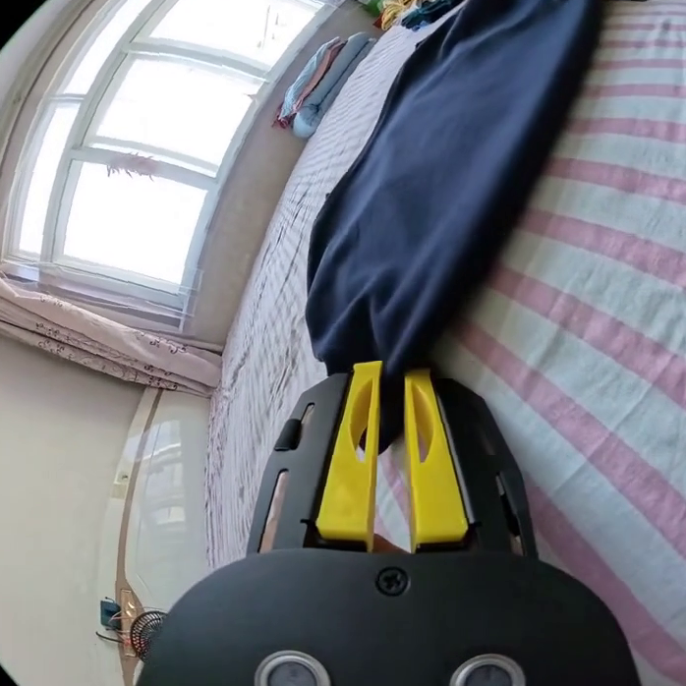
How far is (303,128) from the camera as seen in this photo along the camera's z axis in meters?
1.50

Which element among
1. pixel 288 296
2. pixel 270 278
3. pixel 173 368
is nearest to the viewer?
pixel 288 296

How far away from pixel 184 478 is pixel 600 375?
2094 millimetres

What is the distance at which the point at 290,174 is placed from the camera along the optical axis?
194.1cm

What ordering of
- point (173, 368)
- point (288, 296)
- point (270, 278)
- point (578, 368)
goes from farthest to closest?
point (173, 368) > point (270, 278) > point (288, 296) > point (578, 368)

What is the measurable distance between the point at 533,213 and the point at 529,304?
6.9 cm

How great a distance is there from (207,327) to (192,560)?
70.40 inches

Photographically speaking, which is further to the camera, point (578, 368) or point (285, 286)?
point (285, 286)

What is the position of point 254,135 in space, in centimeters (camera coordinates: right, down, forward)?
(-73.3, -159.7, 177.2)

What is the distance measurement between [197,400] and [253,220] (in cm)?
153.4

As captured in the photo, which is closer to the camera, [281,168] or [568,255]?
[568,255]

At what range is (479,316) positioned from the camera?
0.18m

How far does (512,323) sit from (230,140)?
8.694 ft

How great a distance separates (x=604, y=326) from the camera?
99 mm

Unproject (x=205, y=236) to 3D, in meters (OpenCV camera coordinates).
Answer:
(-1.114, -0.858, 2.029)

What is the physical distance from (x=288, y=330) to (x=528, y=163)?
60.4 centimetres

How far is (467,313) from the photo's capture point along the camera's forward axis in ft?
0.62

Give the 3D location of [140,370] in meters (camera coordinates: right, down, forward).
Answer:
(-1.702, 0.184, 1.982)

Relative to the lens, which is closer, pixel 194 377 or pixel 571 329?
pixel 571 329

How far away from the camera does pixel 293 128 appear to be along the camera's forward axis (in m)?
1.66

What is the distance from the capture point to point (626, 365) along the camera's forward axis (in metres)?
0.09

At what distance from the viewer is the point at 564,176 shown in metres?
0.13

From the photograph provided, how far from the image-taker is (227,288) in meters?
2.23
